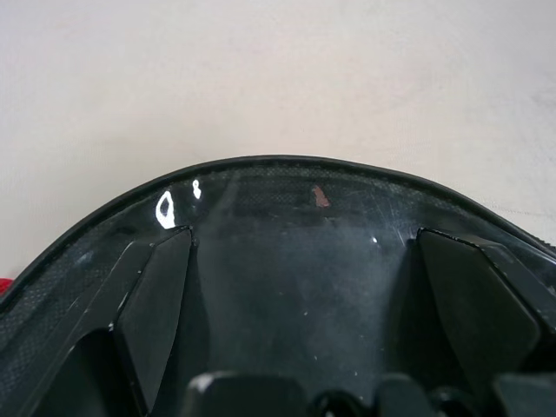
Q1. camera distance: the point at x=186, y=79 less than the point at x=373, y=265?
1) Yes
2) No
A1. 2

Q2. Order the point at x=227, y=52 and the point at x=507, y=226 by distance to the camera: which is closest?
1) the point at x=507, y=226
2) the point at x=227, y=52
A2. 1

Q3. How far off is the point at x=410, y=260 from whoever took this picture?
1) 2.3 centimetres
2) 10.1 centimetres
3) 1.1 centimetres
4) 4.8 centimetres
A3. 2

